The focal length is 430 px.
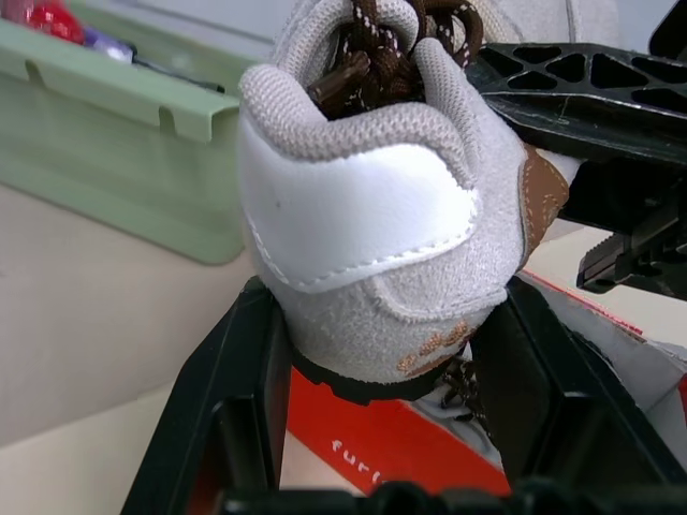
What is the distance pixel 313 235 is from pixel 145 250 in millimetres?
317

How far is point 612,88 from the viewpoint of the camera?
0.275 ft

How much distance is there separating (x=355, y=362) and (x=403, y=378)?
0.036 ft

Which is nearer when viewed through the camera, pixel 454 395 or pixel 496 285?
pixel 496 285

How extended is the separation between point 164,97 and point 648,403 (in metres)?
0.34

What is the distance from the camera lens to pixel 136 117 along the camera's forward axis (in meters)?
0.26

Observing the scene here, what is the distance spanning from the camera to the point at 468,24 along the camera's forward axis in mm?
79

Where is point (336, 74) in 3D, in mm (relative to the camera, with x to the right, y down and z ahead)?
(-1, -31, 70)

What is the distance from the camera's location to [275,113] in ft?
0.20

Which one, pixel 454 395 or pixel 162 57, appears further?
pixel 162 57

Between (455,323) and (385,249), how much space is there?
0.78 inches

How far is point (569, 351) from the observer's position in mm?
66

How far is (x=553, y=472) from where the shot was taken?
68 millimetres

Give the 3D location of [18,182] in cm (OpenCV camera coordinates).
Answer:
(-27.1, -6.3, 35.0)

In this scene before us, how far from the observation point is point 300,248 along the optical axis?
6.4 cm

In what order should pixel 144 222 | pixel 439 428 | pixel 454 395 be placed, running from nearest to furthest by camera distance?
pixel 439 428 < pixel 454 395 < pixel 144 222

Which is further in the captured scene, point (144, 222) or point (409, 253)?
point (144, 222)

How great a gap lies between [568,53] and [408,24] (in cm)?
4.2

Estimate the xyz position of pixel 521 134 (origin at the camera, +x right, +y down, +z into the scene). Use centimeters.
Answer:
(3.6, -2.5, 8.4)

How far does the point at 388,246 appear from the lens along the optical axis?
0.202 feet

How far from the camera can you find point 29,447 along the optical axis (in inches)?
7.74

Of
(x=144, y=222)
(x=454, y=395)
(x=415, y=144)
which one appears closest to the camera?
(x=415, y=144)

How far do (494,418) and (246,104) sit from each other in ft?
0.23
